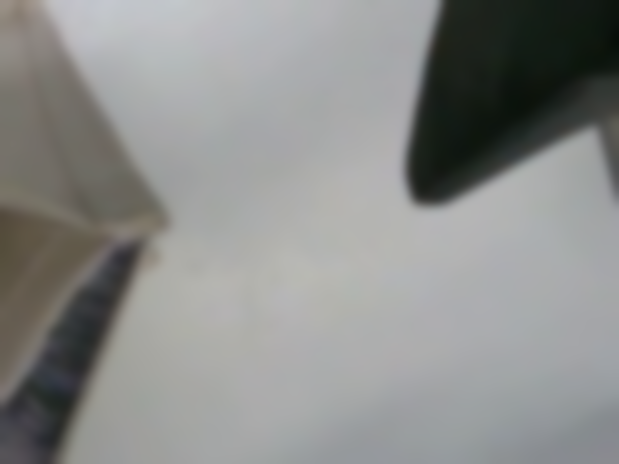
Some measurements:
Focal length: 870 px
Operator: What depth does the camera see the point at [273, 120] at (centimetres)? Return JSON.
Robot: {"estimate_cm": 48.1}
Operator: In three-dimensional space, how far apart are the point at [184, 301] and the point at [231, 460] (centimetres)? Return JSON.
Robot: {"estimate_cm": 10.3}
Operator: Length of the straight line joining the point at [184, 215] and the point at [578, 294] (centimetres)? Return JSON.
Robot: {"estimate_cm": 25.5}
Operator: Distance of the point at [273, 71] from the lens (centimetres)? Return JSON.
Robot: {"estimate_cm": 47.7}
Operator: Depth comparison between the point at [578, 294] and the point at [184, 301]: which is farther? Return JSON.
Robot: {"estimate": "point at [578, 294]"}
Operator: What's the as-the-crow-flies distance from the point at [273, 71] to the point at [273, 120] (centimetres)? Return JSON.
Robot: {"estimate_cm": 2.6}
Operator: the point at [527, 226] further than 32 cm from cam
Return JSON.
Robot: {"estimate": true}
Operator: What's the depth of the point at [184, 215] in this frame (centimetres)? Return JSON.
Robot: {"estimate_cm": 47.2}
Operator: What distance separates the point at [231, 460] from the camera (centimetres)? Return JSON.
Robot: {"estimate_cm": 50.5}
